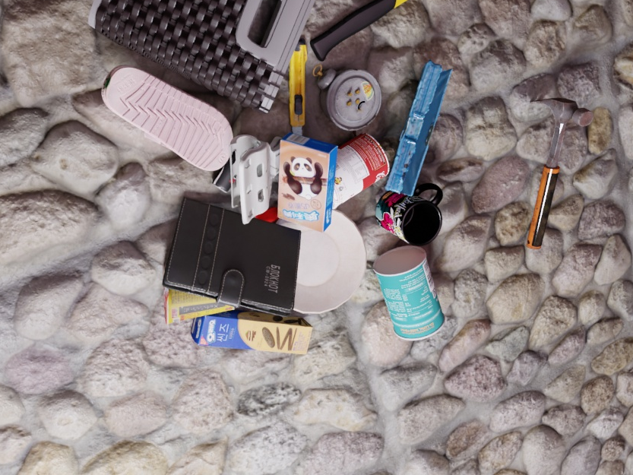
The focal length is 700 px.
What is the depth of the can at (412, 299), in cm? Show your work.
Opposite edges: (396, 247), (426, 337)
Actual size ≈ 17.7 cm
Size in the image = √((426 − 396)² + (337 − 247)²) = 95 px
Distance from the camera = focal length × actual size / size in the image = 700 × 17.7 / 95 = 130.4 cm
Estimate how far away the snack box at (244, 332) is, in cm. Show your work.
Opposite edges: (192, 325), (311, 336)
Actual size ≈ 20.8 cm
Size in the image = √((311 − 192)² + (336 − 325)²) = 120 px
Distance from the camera = focal length × actual size / size in the image = 700 × 20.8 / 120 = 121.3 cm
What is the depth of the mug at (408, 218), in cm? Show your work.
Opposite edges: (375, 214), (442, 214)
Actual size ≈ 11.9 cm
Size in the image = 442 − 375 = 67 px
Distance from the camera = focal length × actual size / size in the image = 700 × 11.9 / 67 = 124.3 cm
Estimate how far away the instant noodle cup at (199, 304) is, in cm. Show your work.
Opposite edges: (165, 321), (234, 306)
Actual size ≈ 11.4 cm
Size in the image = √((234 − 165)² + (321 − 306)²) = 71 px
Distance from the camera = focal length × actual size / size in the image = 700 × 11.4 / 71 = 112.4 cm
